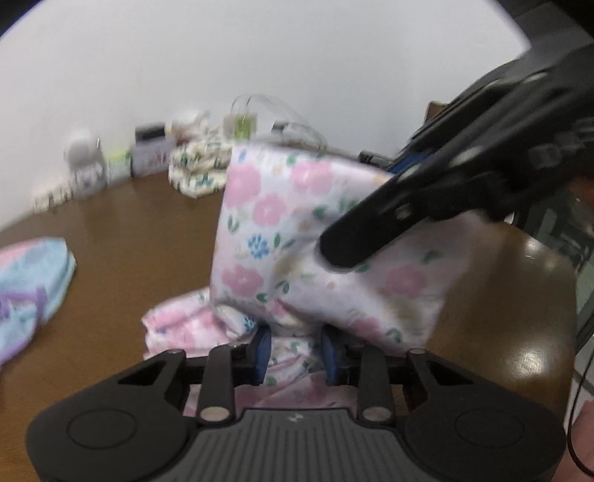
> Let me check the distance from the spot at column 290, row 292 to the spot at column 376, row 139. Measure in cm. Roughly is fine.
Estimated: 104 cm.
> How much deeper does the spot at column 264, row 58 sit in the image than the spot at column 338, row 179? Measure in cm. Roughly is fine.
Estimated 46 cm.
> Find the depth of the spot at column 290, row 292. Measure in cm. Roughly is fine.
Around 12 cm.
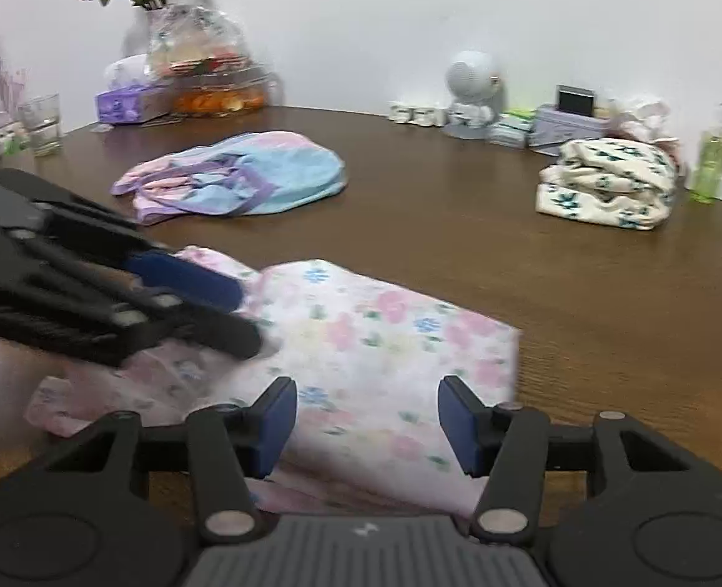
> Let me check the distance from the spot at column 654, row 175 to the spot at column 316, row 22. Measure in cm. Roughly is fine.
Estimated: 66 cm.
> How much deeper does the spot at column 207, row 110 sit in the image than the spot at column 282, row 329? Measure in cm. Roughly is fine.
Estimated 61 cm.
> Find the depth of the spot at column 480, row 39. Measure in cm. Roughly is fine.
Around 62 cm.
